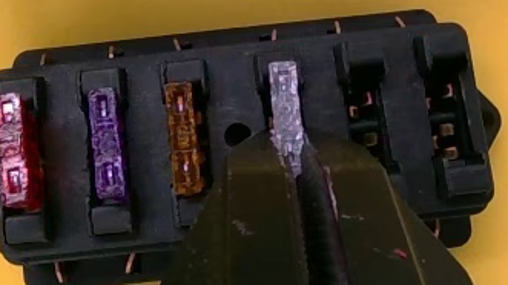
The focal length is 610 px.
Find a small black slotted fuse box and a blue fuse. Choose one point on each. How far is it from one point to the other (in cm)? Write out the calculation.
Small black slotted fuse box: pixel (106, 146), depth ≈ 10.4 cm
Blue fuse: pixel (103, 104), depth ≈ 10.6 cm
Offset in the image plane ≈ 0.7 cm
Depth offset = 10.6 - 10.4 = 0.2 cm
Distance = sqrt(offset in the image plane^2 + depth offset^2) = sqrt(0.7^2 + 0.2^2) = 0.7 cm
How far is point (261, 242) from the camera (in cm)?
6.6
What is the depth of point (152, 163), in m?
0.11
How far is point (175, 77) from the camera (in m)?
0.11
